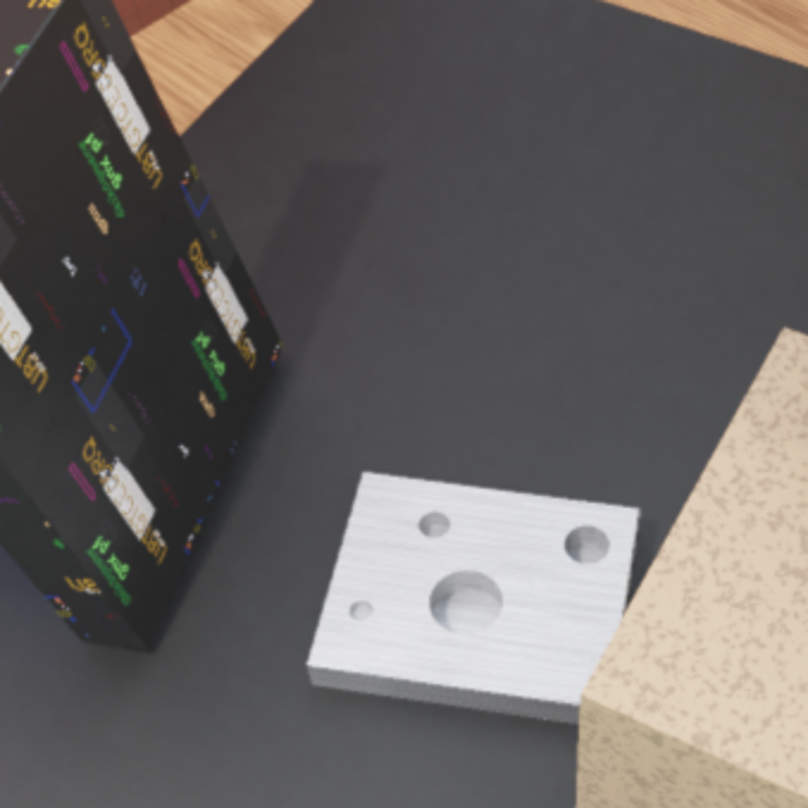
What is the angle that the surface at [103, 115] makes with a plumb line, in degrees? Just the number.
12
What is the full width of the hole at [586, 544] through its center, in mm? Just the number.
13
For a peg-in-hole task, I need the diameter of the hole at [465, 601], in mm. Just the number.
20
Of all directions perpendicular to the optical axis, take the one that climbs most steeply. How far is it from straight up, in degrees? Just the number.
51
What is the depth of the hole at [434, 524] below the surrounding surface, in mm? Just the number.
6
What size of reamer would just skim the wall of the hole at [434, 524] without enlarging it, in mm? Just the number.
9
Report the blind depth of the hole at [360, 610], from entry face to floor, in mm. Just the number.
3
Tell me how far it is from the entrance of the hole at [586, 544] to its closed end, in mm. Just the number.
9
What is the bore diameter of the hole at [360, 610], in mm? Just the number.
6
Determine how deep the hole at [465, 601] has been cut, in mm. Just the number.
10
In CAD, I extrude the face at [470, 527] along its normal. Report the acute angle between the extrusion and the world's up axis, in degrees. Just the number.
0
